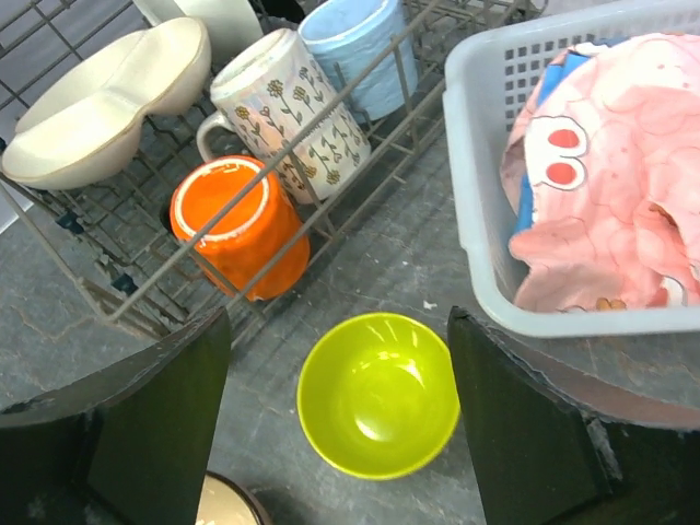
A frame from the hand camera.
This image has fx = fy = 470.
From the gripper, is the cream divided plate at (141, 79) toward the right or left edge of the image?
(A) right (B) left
B
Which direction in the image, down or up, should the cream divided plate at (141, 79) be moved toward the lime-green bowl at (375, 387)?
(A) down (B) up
A
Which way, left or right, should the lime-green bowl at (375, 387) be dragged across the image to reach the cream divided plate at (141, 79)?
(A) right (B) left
B
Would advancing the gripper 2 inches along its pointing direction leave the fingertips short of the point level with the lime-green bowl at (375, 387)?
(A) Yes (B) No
A
